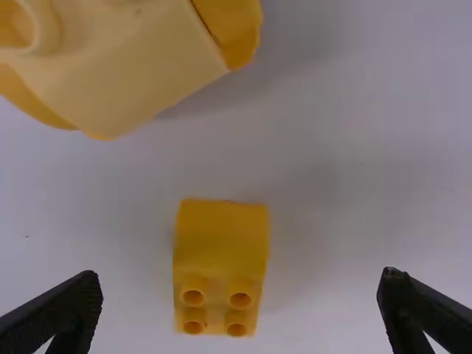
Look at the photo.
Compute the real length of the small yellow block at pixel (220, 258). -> 0.048 m
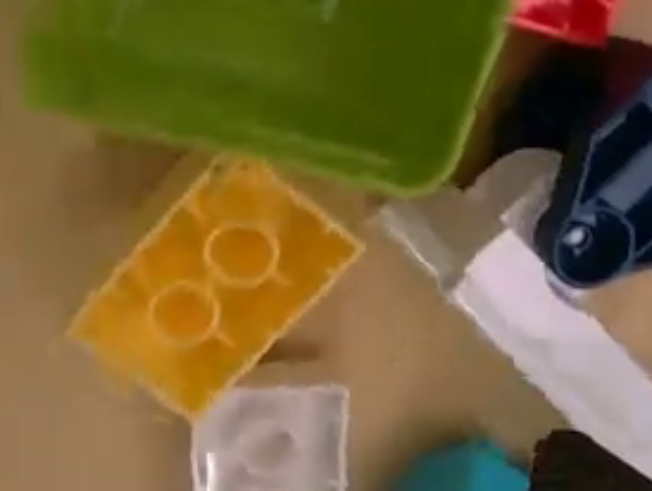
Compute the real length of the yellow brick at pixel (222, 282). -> 0.047 m
